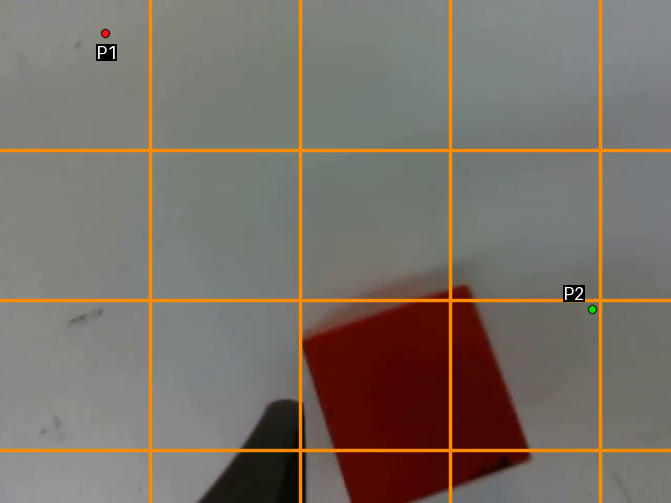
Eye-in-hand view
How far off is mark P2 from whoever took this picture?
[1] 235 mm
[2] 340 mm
1
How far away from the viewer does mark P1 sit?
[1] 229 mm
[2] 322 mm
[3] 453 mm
1
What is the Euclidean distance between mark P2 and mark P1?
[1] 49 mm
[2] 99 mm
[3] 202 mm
3
